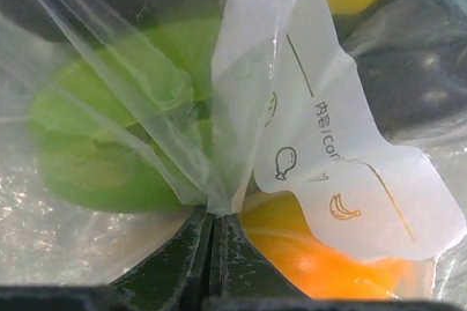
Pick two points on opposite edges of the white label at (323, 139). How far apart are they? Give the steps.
Real size ≈ 5.4 cm
Opposite edges: (256, 179), (369, 112)
Apparent size = √((369 - 256)² + (179 - 112)²) = 131 px
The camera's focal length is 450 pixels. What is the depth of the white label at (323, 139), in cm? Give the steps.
Depth = focal length × real size / apparent size = 450 × 5.4 / 131 = 18.5 cm
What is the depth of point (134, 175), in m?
0.17
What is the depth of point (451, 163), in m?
0.23
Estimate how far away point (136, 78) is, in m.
0.16
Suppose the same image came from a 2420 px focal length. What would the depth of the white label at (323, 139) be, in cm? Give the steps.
Depth = focal length × real size / apparent size = 2420 × 5.4 / 131 = 99.8 cm
